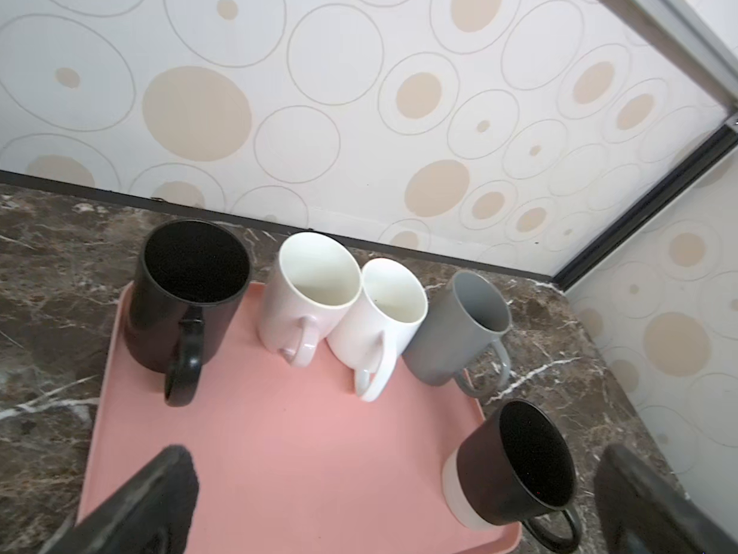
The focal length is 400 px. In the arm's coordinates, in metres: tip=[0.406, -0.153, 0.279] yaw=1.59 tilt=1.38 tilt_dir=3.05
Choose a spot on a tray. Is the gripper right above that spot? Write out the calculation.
Tray: at (288, 441)
Going straight down, the gripper lands: below the picture
Gap right in the picture ≈ 0.055 m
Gap up in the picture ≈ 0.130 m
Picture right, in the arm's axes = (cos(yaw), sin(yaw)) = (cos(1.59), sin(1.59)) = (-0.019, 1.000)
Picture up, in the arm's axes = (-sin(yaw), cos(yaw)) = (-1.000, -0.019)
Move = gap right × picture right + gap up × picture up = 0.055 × (-0.019, 1.000) + 0.130 × (-1.000, -0.019) = (-0.131, 0.053) m
Goal = tip + move = (0.406, -0.153) + (-0.131, 0.053) = (0.275, -0.100) m
Distance to move = √((-0.131)² + 0.053²) = 0.141 m
Lined up (within 0.02 m)? 0.141 ≥ 0.02, so no
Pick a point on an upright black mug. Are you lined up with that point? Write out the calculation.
Upright black mug: at (190, 303)
Going straight down, the gripper lands: below the picture
Gap right in the picture ≈ -0.062 m
Gap up in the picture ≈ 0.154 m
Picture right, in the arm's axes = (cos(yaw), sin(yaw)) = (cos(1.59), sin(1.59)) = (-0.019, 1.000)
Picture up, in the arm's axes = (-sin(yaw), cos(yaw)) = (-1.000, -0.019)
Move = gap right × picture right + gap up × picture up = -0.062 × (-0.019, 1.000) + 0.154 × (-1.000, -0.019) = (-0.153, -0.065) m
Goal = tip + move = (0.406, -0.153) + (-0.153, -0.065) = (0.253, -0.218) m
Distance to move = √((-0.153)² + (-0.065)²) = 0.166 m
Lined up (within 0.02 m)? 0.166 ≥ 0.02, so no
